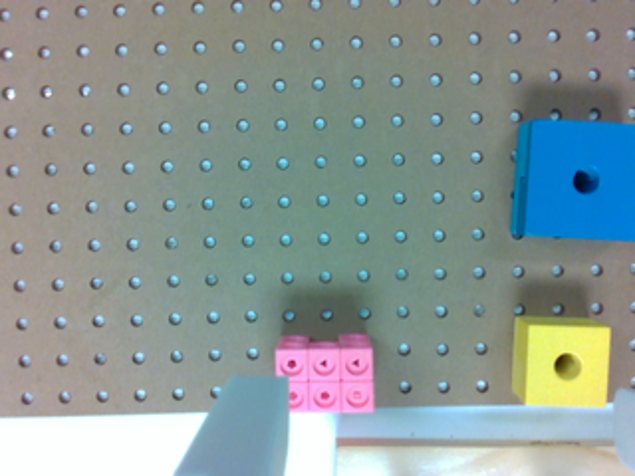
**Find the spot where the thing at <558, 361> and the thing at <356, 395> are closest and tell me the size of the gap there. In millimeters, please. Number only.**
91

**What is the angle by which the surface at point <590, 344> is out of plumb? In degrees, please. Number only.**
80

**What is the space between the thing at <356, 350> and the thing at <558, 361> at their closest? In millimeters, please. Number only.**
93

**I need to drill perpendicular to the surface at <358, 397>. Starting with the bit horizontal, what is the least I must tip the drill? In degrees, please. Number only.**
85

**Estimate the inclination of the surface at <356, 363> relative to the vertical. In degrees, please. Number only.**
89

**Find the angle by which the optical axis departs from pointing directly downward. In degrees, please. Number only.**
3

